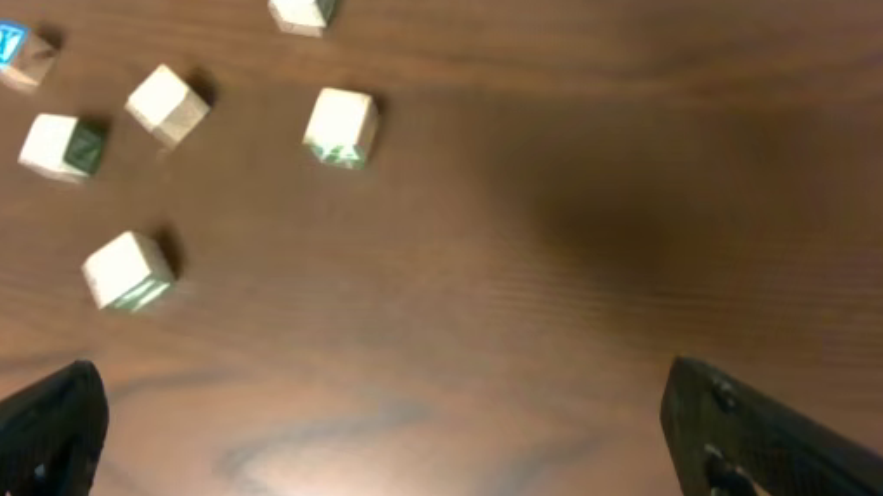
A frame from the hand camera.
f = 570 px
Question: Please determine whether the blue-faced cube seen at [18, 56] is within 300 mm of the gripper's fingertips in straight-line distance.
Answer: no

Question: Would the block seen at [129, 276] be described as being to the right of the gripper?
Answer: no

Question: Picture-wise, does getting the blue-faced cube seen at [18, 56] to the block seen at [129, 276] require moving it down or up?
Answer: down

